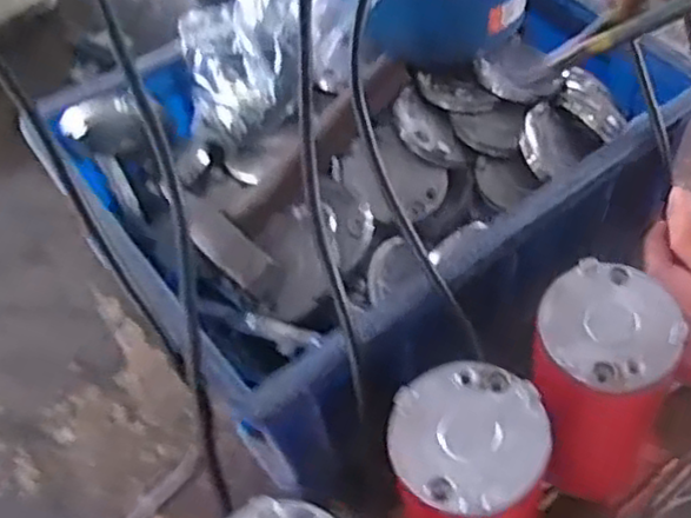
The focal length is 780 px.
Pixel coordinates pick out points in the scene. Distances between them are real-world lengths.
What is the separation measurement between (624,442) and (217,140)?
1.151ft

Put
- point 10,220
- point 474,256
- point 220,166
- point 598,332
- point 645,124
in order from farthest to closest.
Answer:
point 10,220, point 220,166, point 645,124, point 474,256, point 598,332

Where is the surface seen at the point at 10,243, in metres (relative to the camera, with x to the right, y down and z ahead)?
(-0.273, -0.015, 0.713)

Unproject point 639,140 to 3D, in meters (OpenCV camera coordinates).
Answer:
(0.203, -0.082, 0.509)

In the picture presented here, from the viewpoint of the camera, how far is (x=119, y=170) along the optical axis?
1.884ft

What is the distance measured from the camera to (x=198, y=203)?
0.52 metres

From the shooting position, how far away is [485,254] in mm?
467

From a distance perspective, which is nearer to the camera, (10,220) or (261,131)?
(261,131)

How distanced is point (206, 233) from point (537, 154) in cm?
23.4

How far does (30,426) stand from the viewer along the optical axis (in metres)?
0.61

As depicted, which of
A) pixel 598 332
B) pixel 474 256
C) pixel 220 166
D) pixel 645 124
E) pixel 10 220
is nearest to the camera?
pixel 598 332

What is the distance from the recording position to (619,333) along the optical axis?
15.36 inches

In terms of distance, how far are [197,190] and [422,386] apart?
0.26 metres

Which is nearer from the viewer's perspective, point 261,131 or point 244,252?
point 244,252

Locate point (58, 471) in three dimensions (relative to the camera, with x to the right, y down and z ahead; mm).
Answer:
(-192, 146, 587)

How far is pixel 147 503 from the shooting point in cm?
54.2

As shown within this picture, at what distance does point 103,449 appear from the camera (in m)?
0.59

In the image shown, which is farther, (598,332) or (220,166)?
(220,166)

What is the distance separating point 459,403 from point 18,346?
15.96 inches

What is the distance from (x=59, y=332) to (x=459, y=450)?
39.2 cm

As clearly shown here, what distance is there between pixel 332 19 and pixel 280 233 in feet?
0.51

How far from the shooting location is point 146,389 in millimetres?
608

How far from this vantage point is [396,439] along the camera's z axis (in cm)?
37.6
